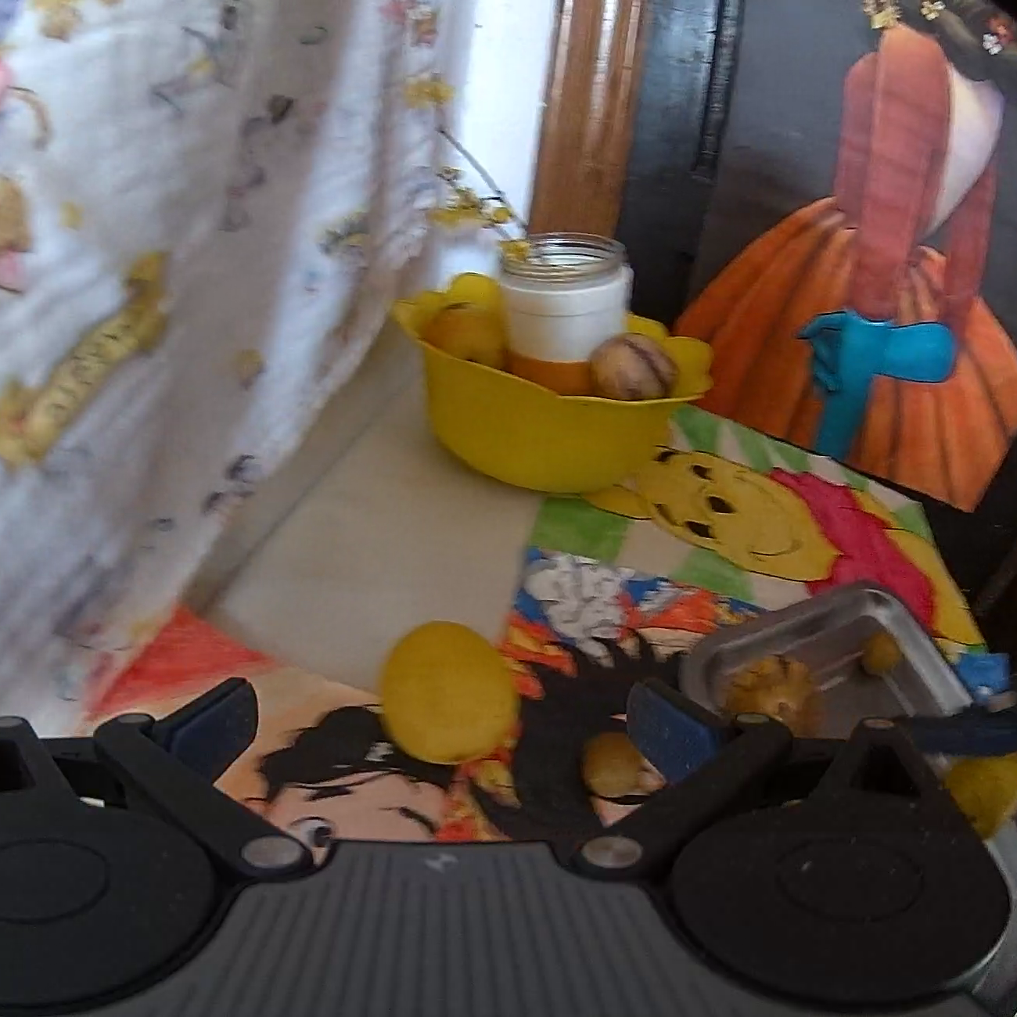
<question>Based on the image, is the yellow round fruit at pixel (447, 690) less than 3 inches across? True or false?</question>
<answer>True.</answer>
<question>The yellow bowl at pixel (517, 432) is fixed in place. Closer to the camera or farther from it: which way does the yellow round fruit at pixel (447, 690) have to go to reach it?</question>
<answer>Farther.</answer>
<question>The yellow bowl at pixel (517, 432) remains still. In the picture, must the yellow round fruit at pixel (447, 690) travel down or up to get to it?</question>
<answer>Up.</answer>
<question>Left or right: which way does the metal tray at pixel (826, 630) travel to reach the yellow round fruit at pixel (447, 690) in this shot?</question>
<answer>Left.</answer>
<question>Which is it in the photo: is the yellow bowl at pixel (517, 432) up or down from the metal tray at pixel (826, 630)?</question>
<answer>Up.</answer>
